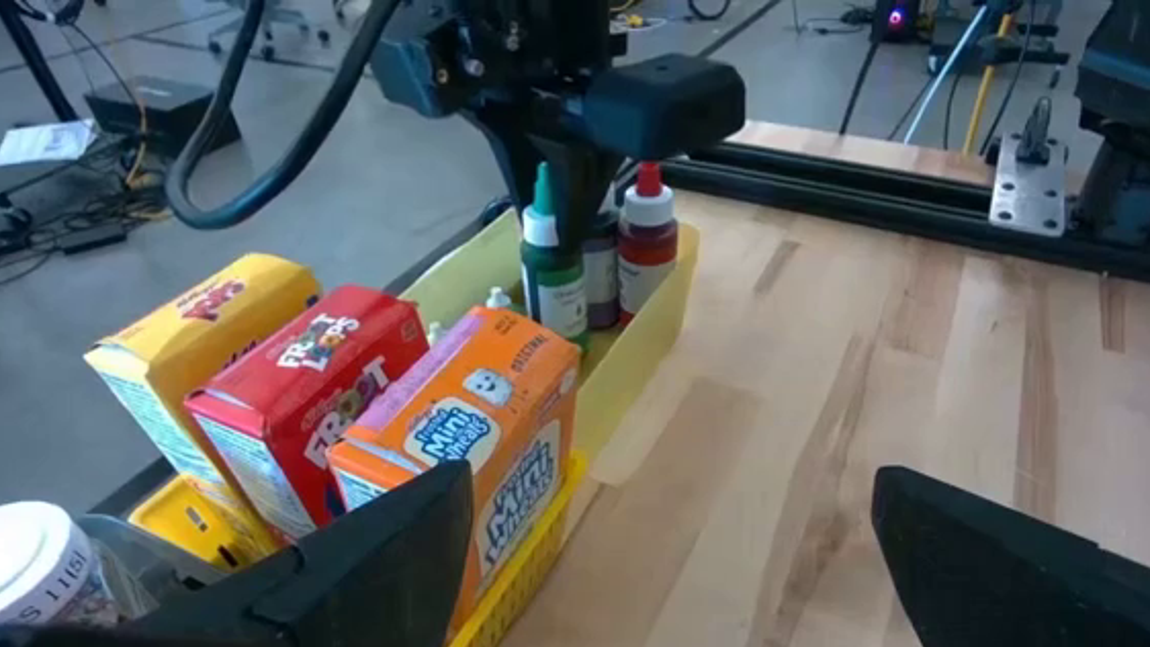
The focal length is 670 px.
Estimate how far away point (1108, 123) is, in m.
0.44
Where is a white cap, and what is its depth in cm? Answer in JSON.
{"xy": [25, 562], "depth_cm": 18.1}
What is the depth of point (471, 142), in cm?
282.9
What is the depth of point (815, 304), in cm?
45.3
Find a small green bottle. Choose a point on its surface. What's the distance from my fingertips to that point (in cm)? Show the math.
Where the fingertips would meet: pixel (677, 490), depth ≈ 11.0 cm
Small green bottle: pixel (553, 265), depth ≈ 35.4 cm
Ahead = object depth - fingertip depth = 35.4 - 11.0 = 24.4 cm
Right of the fingertips ≈ -4.3 cm
Down from the fingertips ≈ -7.7 cm
Distance = √(ahead² + right² + down²) = √(24.4² + (-4.3)² + (-7.7)²) = 25.9 cm
